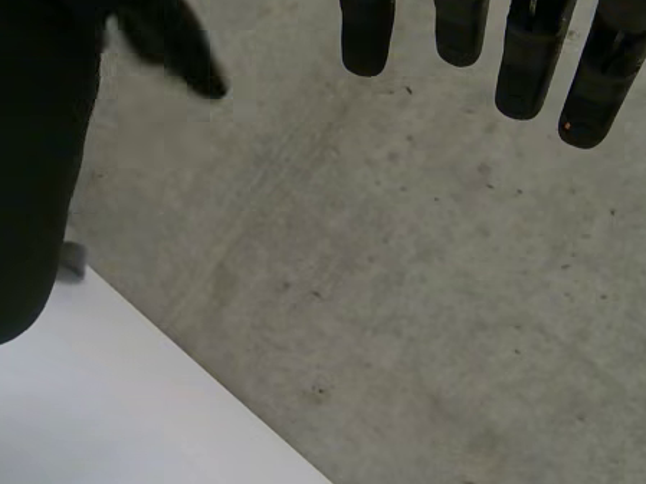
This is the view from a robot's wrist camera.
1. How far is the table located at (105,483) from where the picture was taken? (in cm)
43.0 centimeters.
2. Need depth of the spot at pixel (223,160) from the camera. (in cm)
73.1 centimeters.
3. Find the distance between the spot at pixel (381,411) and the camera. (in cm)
66.1 centimeters.
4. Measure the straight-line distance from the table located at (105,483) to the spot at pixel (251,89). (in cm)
48.5 centimeters.
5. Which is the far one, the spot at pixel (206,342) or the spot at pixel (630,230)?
The spot at pixel (206,342).
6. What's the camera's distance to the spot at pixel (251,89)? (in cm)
72.6 centimeters.
